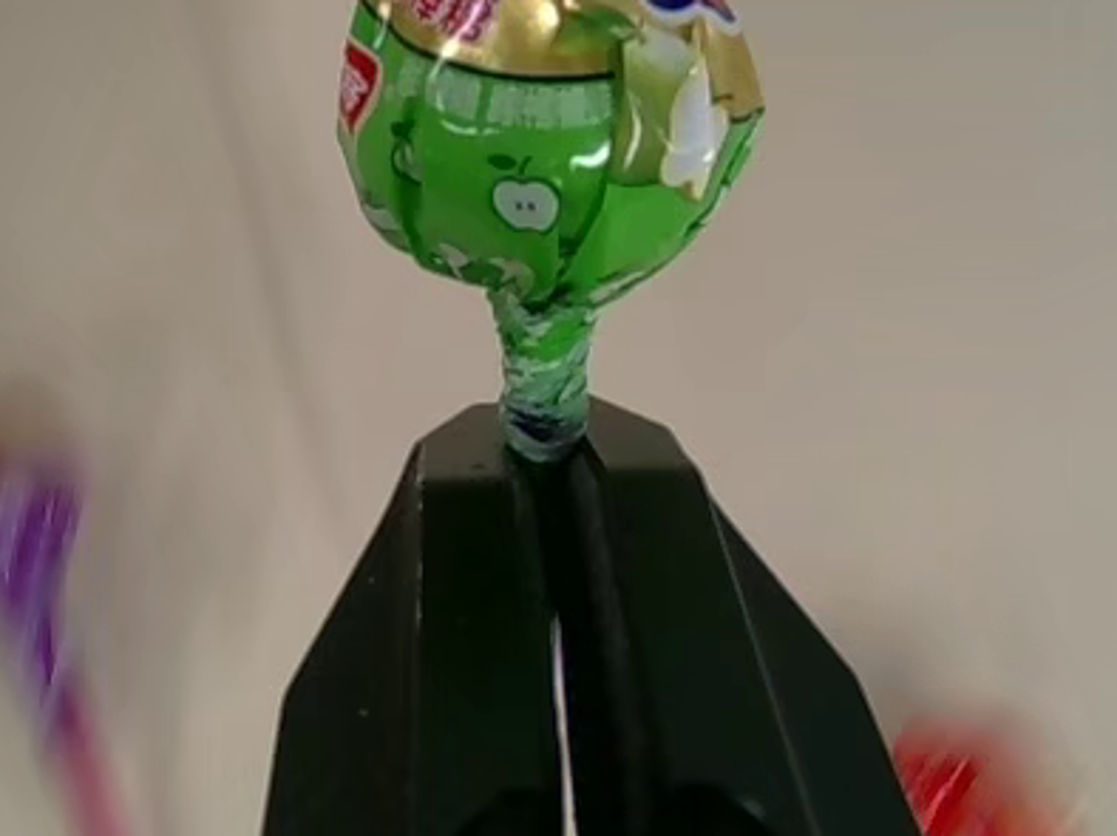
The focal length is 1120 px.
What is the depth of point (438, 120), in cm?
7.3
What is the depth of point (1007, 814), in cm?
18.8
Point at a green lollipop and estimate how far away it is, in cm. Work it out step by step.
Pixel: (554, 137)
Edges: (401, 251), (742, 31)
Apparent size = √((742 − 401)² + (251 − 31)²) = 406 px
Actual size ≈ 2.8 cm
Distance = focal length × actual size ÷ apparent size = 1120 × 2.8 ÷ 406 = 7.7 cm
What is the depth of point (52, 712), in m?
0.177
